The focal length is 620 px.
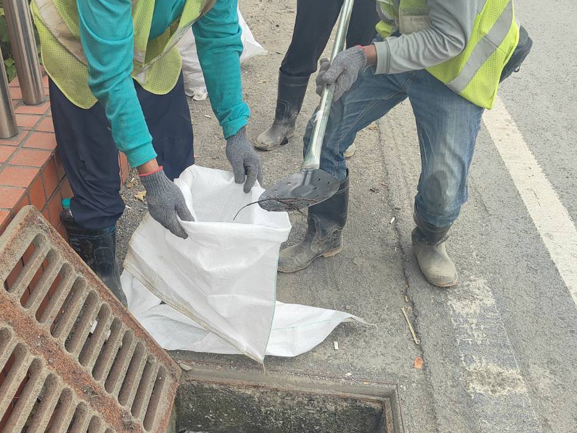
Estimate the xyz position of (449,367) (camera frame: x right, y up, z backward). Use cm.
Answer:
(60, -57, -237)

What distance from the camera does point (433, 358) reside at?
2398mm

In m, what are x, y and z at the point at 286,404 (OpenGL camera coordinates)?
(-0.01, -0.68, -2.22)

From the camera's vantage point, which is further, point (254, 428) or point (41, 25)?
point (254, 428)

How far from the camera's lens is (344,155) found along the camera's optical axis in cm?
276

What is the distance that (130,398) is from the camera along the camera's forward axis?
1923mm

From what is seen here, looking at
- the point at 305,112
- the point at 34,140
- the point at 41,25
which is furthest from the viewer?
the point at 305,112

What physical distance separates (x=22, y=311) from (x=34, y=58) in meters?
1.25

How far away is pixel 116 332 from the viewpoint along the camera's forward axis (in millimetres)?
2015

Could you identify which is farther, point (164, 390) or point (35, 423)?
point (164, 390)

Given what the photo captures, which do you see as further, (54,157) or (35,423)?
(54,157)

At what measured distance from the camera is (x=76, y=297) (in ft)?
6.24

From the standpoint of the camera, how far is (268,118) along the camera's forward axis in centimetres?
395

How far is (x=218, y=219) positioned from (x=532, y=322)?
1391mm

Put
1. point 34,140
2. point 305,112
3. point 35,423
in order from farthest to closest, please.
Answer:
1. point 305,112
2. point 34,140
3. point 35,423

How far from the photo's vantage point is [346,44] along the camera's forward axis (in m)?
3.66

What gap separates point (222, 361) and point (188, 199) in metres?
0.62

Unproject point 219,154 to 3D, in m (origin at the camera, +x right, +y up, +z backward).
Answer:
(-0.39, 0.35, -3.50)

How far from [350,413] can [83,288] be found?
1047 millimetres

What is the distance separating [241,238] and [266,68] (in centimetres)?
280

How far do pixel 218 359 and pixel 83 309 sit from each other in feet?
1.91

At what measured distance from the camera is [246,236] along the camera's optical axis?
2055 mm

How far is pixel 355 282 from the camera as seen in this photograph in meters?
2.76
